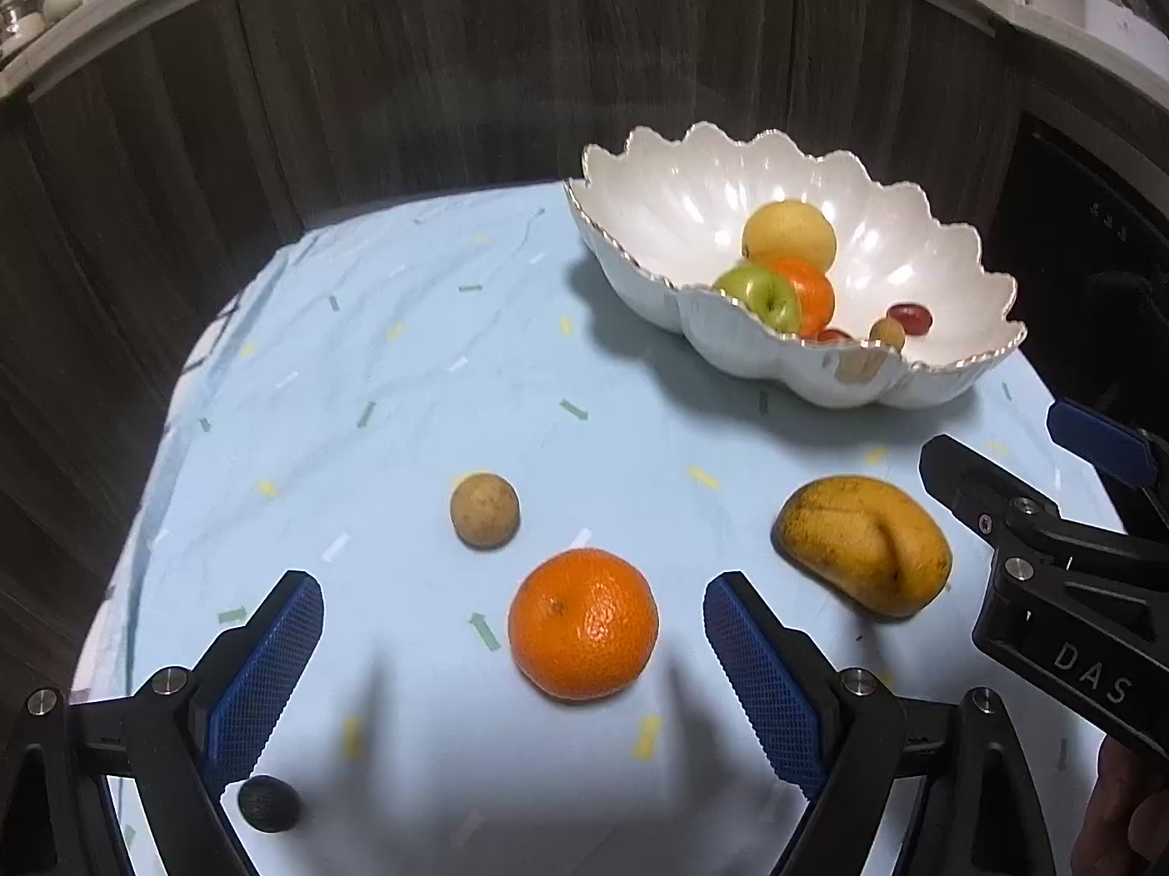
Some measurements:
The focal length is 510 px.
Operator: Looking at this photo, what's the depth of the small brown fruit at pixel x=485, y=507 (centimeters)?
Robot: The camera is 18.2 cm from the small brown fruit at pixel x=485, y=507.
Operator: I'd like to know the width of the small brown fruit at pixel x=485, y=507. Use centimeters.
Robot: Around 2.6 cm, I'd say.
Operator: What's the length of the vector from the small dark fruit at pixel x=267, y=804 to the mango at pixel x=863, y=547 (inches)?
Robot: ~8.7 in
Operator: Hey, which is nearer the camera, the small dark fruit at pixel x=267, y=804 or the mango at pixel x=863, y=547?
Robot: The small dark fruit is nearer.
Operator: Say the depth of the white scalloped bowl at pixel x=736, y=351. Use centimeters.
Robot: The depth is 19.3 cm.
